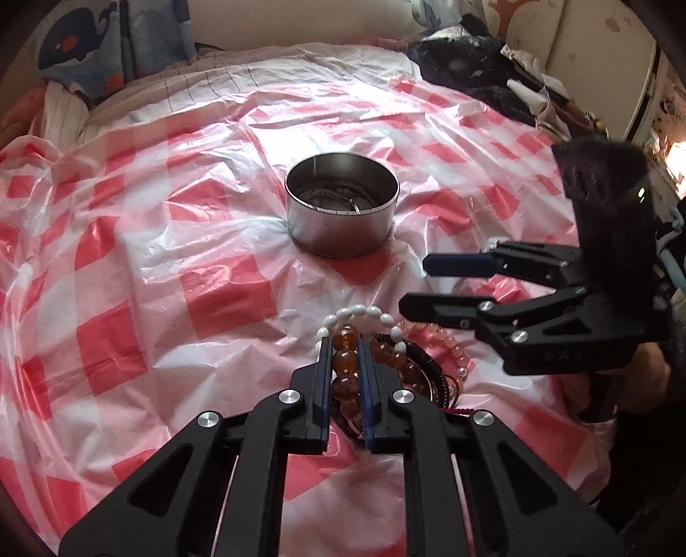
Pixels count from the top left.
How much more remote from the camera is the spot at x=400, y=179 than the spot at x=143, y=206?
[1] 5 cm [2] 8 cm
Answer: 2
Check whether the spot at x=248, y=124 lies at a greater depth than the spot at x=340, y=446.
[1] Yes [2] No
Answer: 1
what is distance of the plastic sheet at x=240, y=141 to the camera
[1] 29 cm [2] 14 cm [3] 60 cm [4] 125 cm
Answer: 1
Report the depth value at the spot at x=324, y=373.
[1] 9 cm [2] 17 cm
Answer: 1
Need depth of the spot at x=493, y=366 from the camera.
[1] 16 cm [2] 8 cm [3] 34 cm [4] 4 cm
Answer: 1
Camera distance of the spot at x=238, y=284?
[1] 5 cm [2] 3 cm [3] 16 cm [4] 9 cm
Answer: 3
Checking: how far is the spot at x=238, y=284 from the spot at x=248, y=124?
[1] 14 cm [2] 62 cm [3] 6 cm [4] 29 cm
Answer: 4
